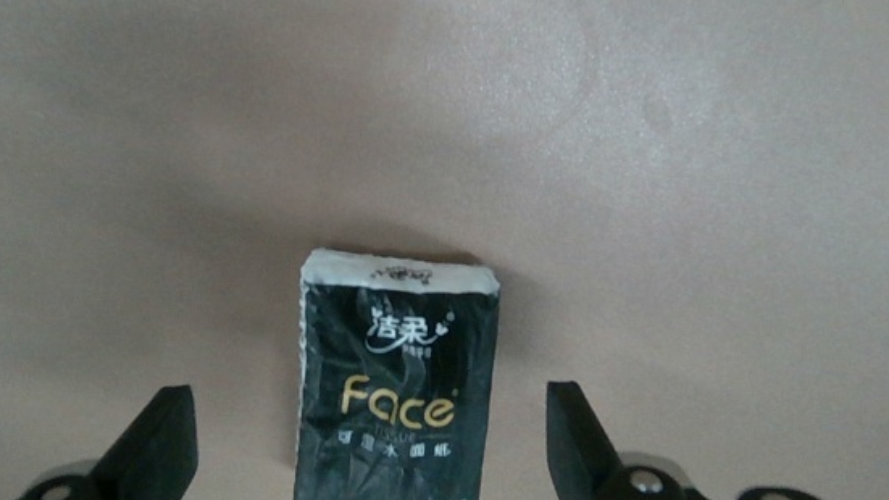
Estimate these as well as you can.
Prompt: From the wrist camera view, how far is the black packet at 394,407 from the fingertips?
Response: 0.008 m

